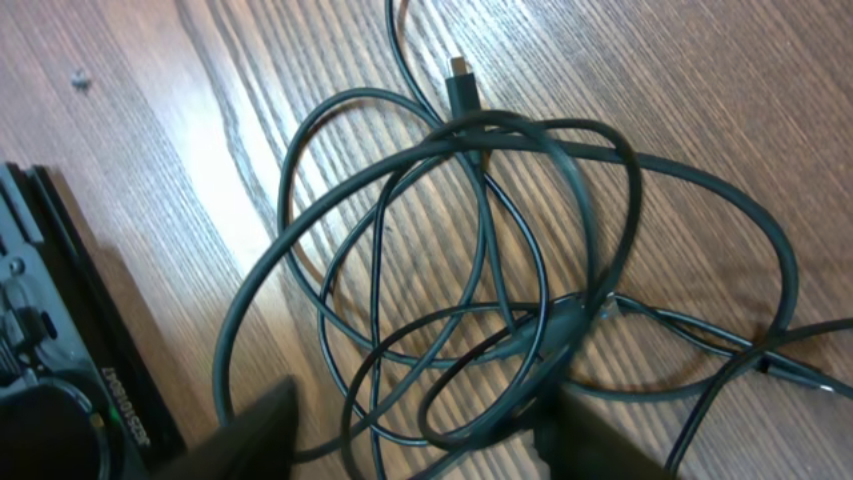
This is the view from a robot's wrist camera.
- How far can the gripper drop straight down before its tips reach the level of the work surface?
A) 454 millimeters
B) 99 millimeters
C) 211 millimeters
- B
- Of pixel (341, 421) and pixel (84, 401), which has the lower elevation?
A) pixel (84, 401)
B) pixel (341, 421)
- B
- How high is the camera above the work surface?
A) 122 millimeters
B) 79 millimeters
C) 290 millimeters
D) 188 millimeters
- D
